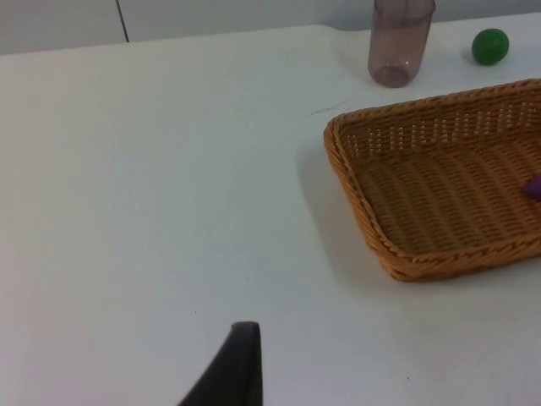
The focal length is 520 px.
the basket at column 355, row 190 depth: 46 cm
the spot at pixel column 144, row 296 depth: 47 cm
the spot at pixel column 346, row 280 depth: 48 cm
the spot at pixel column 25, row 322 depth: 46 cm
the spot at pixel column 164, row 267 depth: 49 cm
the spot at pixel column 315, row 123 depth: 63 cm
